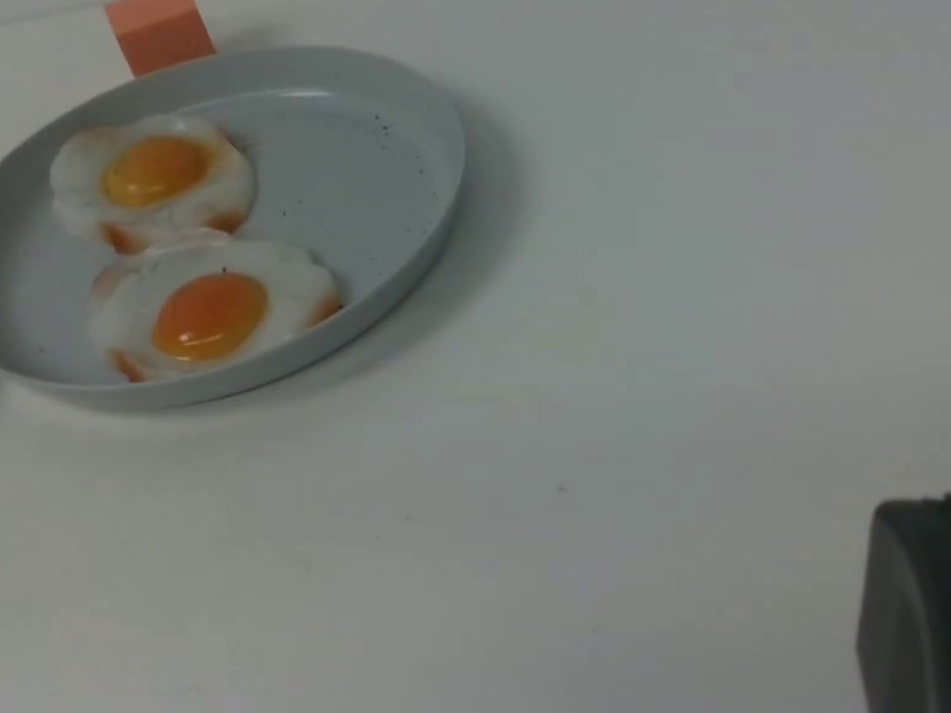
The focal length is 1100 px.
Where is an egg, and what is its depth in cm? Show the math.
Pixel: (153, 176)
Endpoints: (53, 203), (249, 163)
Size in the image = sqrt((249 - 53)^2 + (203 - 163)^2) = 200 px
Actual size: about 7.3 cm
Depth = focal length * actual size / size in the image = 1100 * 7.3 / 200 = 40.1 cm
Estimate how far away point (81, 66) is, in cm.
50.7
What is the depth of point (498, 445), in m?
0.311
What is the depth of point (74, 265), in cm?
39.4
